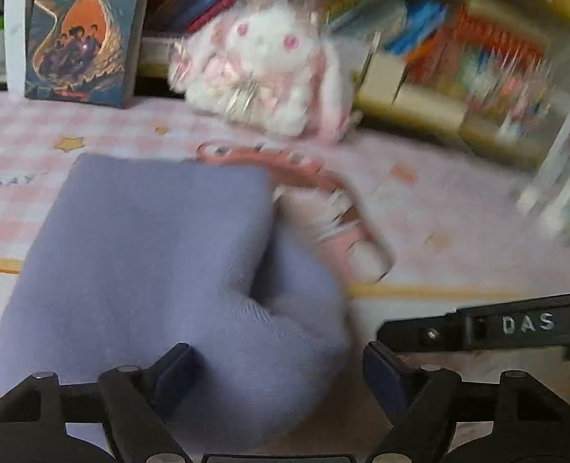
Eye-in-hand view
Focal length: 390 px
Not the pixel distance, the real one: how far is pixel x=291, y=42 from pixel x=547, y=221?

Approximately 0.442 m.

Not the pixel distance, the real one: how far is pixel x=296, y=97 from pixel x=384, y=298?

Approximately 0.266 m.

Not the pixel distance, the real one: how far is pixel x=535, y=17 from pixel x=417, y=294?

Approximately 0.611 m.

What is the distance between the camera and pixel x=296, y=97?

About 0.440 m from the camera.

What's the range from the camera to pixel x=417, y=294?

The depth is 0.301 m.

